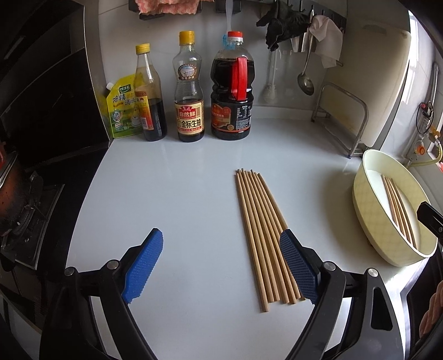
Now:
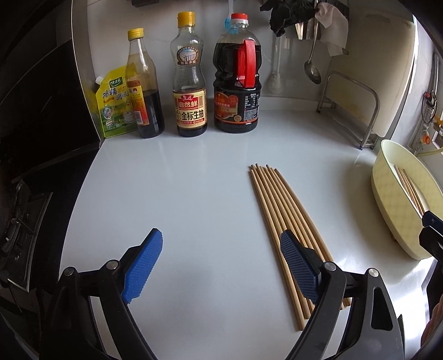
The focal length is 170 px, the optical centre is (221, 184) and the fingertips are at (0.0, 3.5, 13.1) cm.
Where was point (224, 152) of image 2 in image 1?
[217, 157]
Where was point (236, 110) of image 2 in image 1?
[229, 120]
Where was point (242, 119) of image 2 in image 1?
[235, 128]
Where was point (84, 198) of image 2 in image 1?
[92, 197]
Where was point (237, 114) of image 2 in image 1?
[230, 123]
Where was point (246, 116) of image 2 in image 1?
[238, 126]
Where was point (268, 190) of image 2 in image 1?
[249, 193]
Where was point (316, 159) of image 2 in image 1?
[303, 167]
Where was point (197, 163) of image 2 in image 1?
[193, 166]
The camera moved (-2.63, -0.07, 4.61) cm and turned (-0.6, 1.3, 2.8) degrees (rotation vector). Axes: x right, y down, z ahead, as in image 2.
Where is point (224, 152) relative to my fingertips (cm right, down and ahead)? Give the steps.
In image 1: (217, 157)
Lens distortion: too large to triangulate
Estimated depth ≈ 30.9 cm
Right of the camera = (x − centre x) × depth / focal length = (224 − 221) × 30.9 / 170 = 0.5 cm
Down from the camera = (y − centre y) × depth / focal length = (152 − 184) × 30.9 / 170 = -5.8 cm
Offset = (right, down, depth) − fingertips = (0.5, -5.8, 30.9) − (0.0, 3.5, 13.1) = (0.5, -9.3, 17.8) cm
Is that point where the fingertips would close? no
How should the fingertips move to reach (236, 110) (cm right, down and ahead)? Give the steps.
In image 1: (229, 120)
Lens distortion: small
With the camera's turn undone = (229, 120) rotated by (0.6, -1.3, -2.8) degrees = (222, 118)
Parallax in x = 222 − 236 = -14 px
Pixels from centre = 222 − 221 = 1 px
Depth = (focal length × move right − pixels from centre × move ahead) / parallax = (170 × (-2.63) − 1 × 4.61) / (-14) = (-447.1 − 4.61) / (-14) = -451.71 / (-14) = 32.3 cm
Right of the camera ≈ 3.0 cm
Down from the camera ≈ -15.3 cm
Offset = (right, down, depth) − fingertips = (3.0, -15.3, 32.3) − (0.0, 3.5, 13.1) = (3.0, -18.8, 19.2) cm
Is that point where the fingertips would close? no
